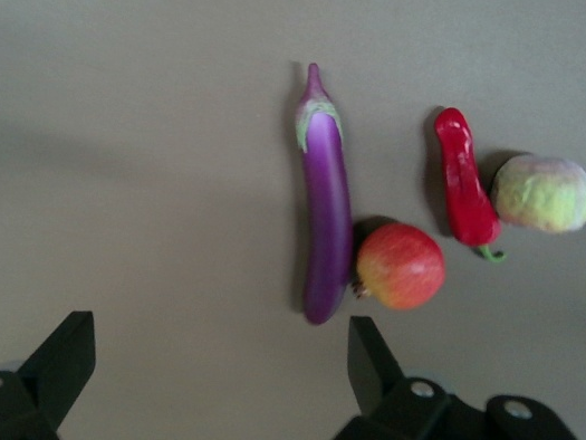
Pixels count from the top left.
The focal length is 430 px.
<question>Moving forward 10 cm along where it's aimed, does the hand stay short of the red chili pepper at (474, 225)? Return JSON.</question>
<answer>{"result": true}</answer>
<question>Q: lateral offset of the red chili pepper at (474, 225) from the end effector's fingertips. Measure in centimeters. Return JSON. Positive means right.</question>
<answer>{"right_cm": 21.9}</answer>
